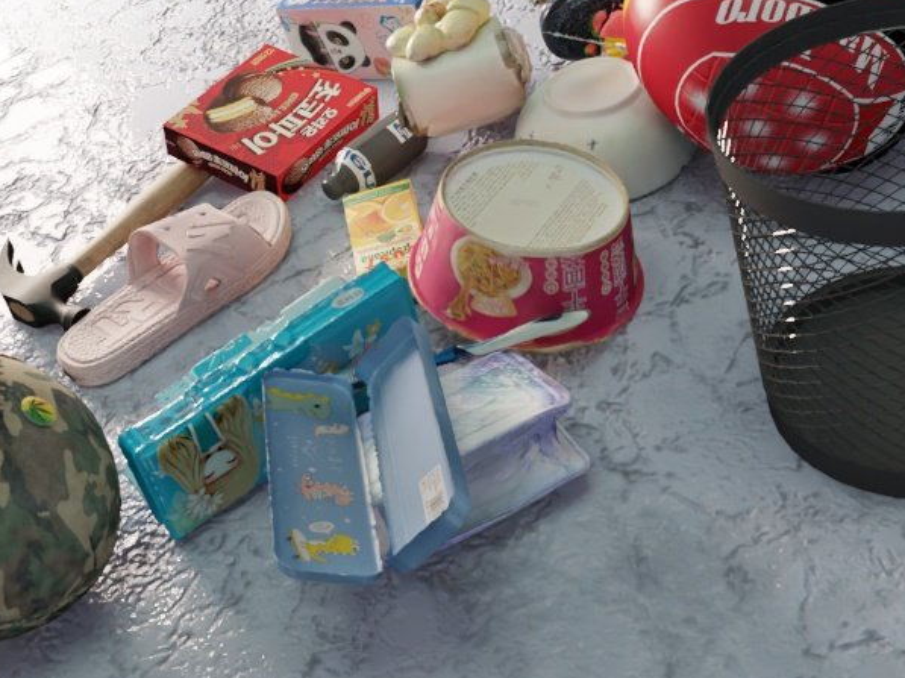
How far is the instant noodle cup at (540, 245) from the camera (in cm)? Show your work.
Edges: (407, 270), (643, 270)
Physical size ≈ 17.4 cm
Apparent size = 643 - 407 = 236 px
Focal length ≈ 1390 px
Distance from the camera = focal length × physical size / apparent size = 1390 × 17.4 / 236 = 102.5 cm
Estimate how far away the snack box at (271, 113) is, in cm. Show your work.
Edges: (165, 143), (378, 94)
Physical size ≈ 20.2 cm
Apparent size = √((378 - 165)² + (143 - 94)²) = 219 px
Distance from the camera = focal length × physical size / apparent size = 1390 × 20.2 / 219 = 128.2 cm
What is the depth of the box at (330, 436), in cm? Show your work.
Edges: (402, 316), (402, 571)
Physical size ≈ 15.3 cm
Apparent size = 571 - 316 = 255 px
Distance from the camera = focal length × physical size / apparent size = 1390 × 15.3 / 255 = 83.4 cm
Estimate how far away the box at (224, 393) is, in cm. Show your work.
Edges: (144, 500), (404, 280)
Physical size ≈ 24.3 cm
Apparent size = √((404 - 144)² + (500 - 280)²) = 341 px
Distance from the camera = focal length × physical size / apparent size = 1390 × 24.3 / 341 = 99.1 cm
